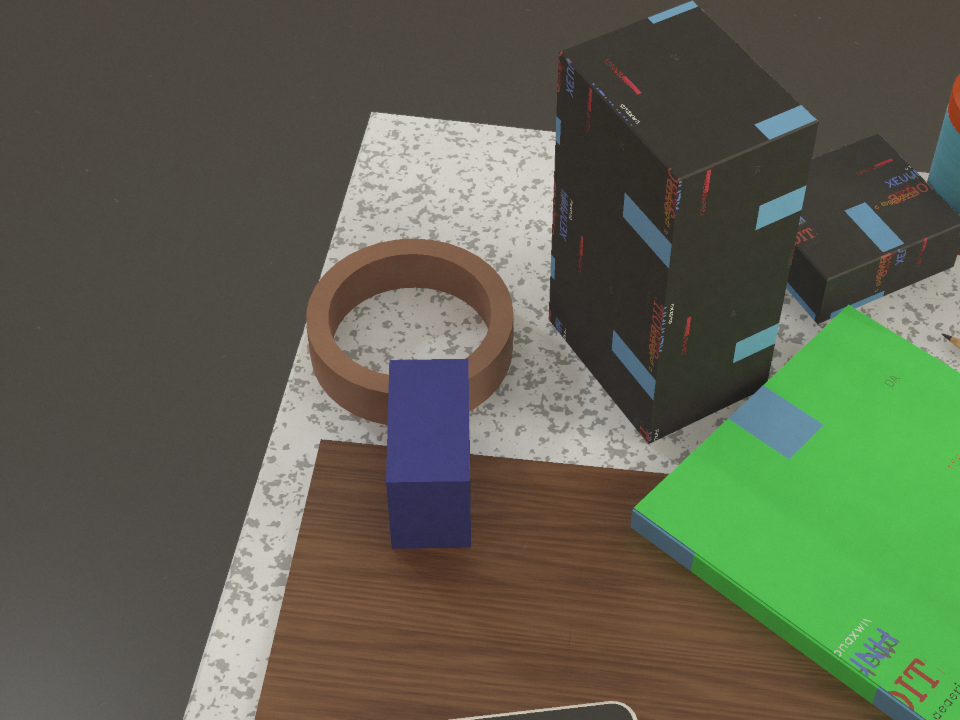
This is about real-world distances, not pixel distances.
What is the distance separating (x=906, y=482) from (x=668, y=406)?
0.108 m

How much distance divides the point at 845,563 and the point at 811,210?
192 mm

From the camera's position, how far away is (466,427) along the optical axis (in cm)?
70.9

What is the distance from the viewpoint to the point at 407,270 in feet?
2.688

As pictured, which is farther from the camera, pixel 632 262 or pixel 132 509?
pixel 132 509

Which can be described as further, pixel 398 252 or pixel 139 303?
pixel 139 303

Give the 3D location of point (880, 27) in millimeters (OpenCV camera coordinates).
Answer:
(481, -400, 2030)

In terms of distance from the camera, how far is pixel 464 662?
2.272 ft

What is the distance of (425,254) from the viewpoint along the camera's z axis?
31.90 inches

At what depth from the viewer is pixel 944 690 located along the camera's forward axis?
668 mm

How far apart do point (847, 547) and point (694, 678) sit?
0.288 feet

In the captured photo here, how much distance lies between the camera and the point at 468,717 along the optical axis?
669mm

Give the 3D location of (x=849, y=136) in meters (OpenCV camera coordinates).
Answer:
(0.417, -0.252, 1.908)

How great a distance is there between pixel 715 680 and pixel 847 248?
0.752 ft

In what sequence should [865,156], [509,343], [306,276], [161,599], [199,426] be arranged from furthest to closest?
[306,276], [199,426], [161,599], [865,156], [509,343]

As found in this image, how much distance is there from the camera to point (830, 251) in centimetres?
79.9

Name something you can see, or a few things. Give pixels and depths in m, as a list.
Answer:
- box (867, 229): 0.808 m
- block (428, 454): 0.700 m

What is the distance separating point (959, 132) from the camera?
795mm
